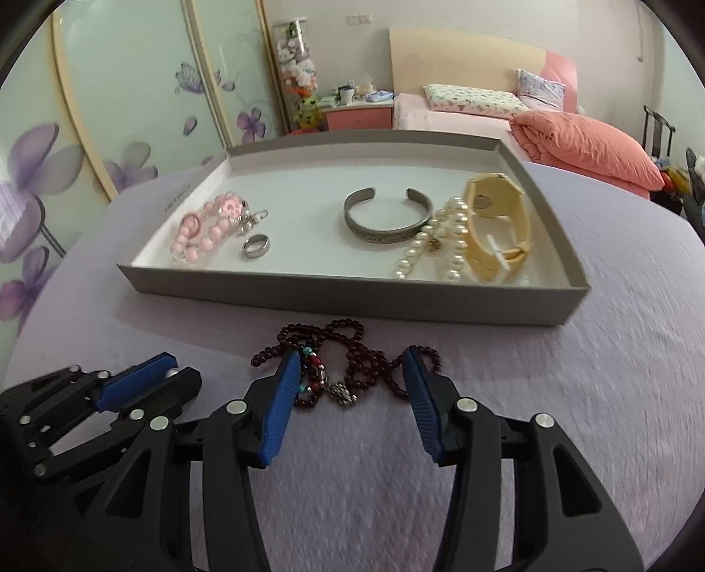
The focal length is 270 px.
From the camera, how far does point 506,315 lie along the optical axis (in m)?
0.12

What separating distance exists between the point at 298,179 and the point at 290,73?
70.82 inches

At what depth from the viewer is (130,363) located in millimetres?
138

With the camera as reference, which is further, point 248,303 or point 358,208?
point 358,208

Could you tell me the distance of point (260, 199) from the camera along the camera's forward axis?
9.40 inches

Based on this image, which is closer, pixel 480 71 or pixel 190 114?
pixel 190 114

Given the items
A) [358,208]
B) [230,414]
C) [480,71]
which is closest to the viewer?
[230,414]

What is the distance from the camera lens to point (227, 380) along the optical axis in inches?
5.04

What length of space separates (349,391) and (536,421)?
81 millimetres

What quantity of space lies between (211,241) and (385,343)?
0.14m

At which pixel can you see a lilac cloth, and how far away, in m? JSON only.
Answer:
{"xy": [573, 396], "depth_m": 0.096}

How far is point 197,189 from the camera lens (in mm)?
245

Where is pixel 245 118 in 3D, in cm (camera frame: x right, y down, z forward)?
(-64.2, -101.0, 132.4)

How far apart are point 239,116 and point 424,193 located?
1.55 m

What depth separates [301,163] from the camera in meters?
0.27

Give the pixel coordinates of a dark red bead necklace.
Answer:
(348, 365)

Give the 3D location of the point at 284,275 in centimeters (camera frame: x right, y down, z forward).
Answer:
(-3.1, -0.5, 12.3)

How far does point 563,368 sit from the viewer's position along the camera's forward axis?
0.11 metres

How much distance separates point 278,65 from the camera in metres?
1.38
